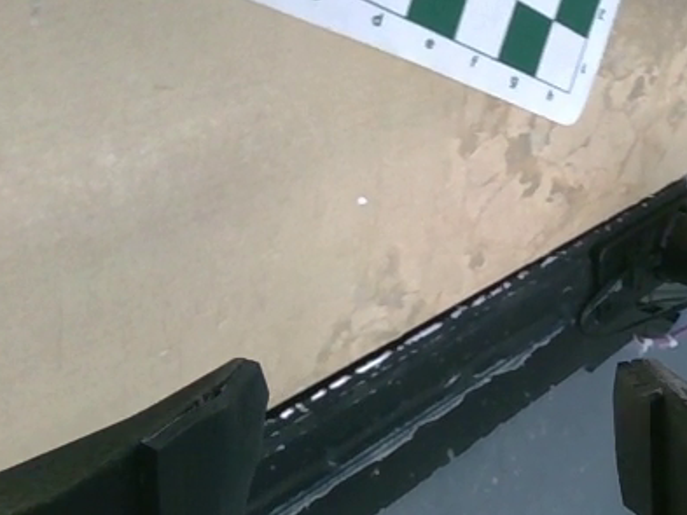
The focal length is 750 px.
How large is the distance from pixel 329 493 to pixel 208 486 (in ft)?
1.189

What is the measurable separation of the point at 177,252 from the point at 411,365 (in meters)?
0.177

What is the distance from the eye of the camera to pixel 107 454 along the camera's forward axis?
3.93 inches

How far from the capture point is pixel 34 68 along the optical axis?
308 mm

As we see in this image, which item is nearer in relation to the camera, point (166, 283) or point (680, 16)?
point (166, 283)

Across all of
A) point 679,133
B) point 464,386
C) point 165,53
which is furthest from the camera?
point 679,133

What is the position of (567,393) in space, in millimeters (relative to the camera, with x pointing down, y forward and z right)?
(110, 586, 180)

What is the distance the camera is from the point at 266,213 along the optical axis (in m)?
0.387

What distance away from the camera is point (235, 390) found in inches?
5.24

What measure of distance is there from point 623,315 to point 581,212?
0.364 ft

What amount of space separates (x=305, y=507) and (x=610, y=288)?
284 mm

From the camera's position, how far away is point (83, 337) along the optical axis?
35.6 cm

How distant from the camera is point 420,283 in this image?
1.517 feet

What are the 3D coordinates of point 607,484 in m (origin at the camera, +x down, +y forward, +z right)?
(0.215, 0.679, 0.248)

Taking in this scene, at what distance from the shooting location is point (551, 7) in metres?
0.448

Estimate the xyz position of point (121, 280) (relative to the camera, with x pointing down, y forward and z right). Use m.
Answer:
(0.010, 0.356, -0.096)

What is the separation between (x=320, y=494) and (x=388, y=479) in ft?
0.179

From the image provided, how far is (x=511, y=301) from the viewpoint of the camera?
0.515 meters

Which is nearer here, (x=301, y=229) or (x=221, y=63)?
(x=221, y=63)

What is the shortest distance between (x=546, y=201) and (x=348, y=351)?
17.5 centimetres

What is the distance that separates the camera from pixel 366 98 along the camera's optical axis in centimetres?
39.5

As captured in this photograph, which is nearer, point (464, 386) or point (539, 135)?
point (539, 135)

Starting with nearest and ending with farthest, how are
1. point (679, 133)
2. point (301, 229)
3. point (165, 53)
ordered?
point (165, 53), point (301, 229), point (679, 133)
